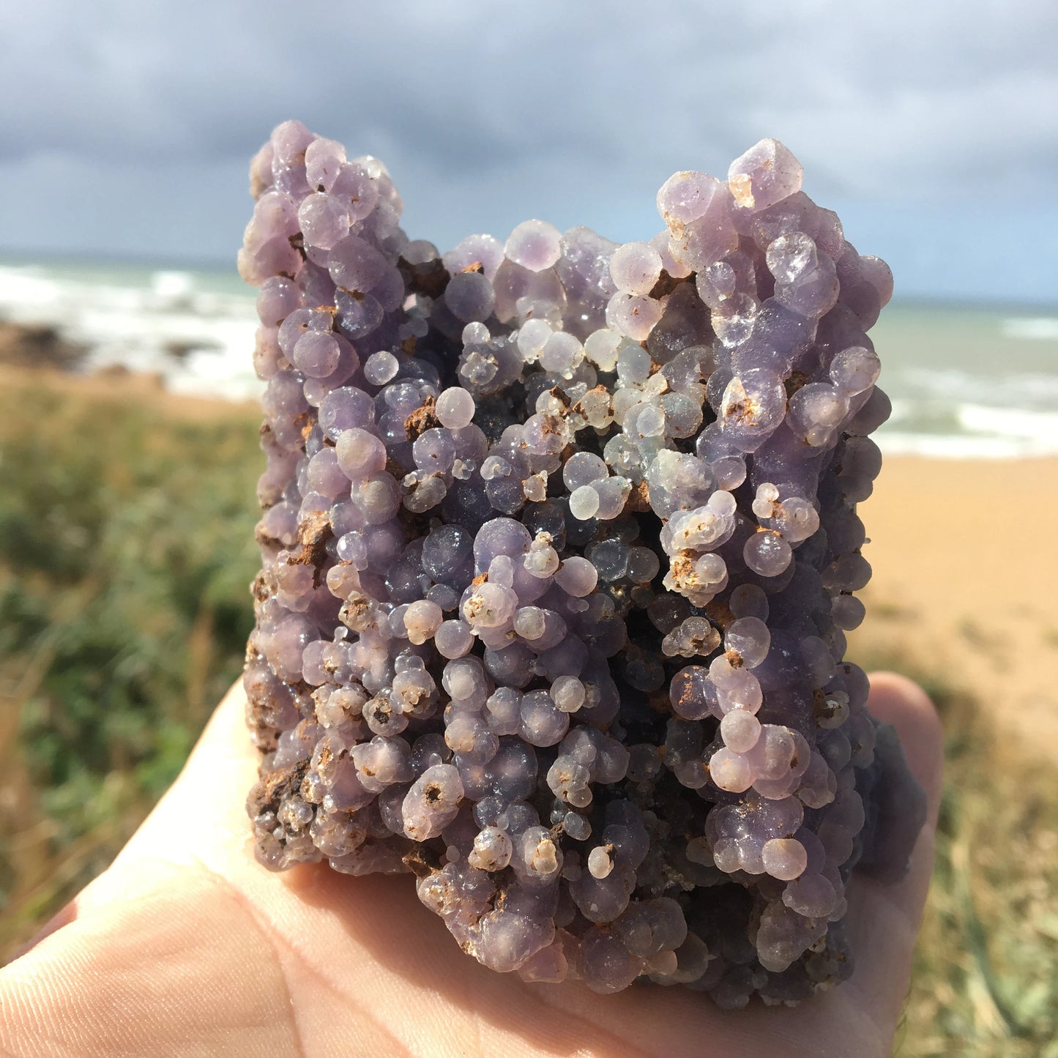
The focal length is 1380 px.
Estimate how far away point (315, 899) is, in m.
0.18
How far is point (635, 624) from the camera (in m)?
0.17
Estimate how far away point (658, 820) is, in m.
0.17
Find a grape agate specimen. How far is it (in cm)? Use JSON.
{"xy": [575, 572], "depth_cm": 16.0}
